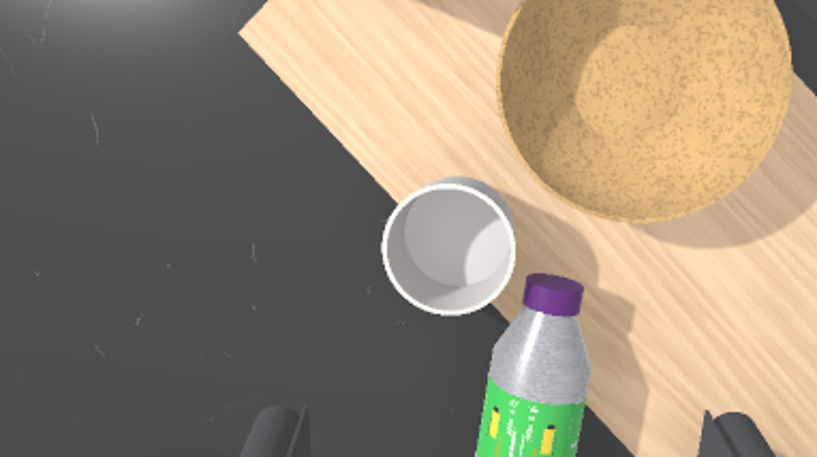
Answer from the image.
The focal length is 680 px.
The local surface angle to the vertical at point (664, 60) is 90 deg.
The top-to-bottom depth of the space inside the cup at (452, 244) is 0.040 m.
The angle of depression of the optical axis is 75 deg.
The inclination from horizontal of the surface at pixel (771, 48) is 62 deg.
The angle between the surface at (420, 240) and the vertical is 89 deg.
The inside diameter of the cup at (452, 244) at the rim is 0.061 m.
